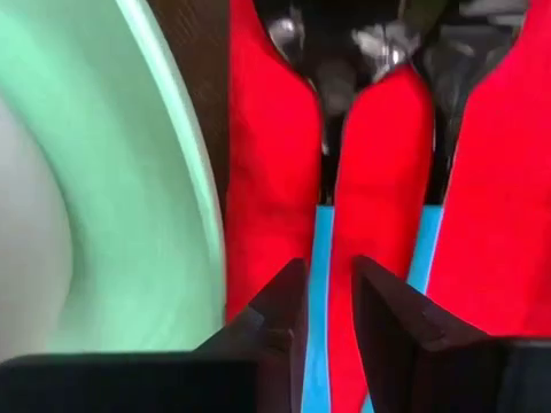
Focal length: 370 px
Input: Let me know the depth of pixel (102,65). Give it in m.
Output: ~0.101 meters
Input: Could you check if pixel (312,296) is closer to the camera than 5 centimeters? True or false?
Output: false
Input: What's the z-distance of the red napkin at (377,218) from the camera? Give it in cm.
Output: ~10.4 centimeters
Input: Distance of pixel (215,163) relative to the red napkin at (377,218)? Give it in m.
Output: ~0.051 meters
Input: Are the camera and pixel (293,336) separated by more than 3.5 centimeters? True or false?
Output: true
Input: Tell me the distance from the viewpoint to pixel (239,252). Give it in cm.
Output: ~11.9 centimeters
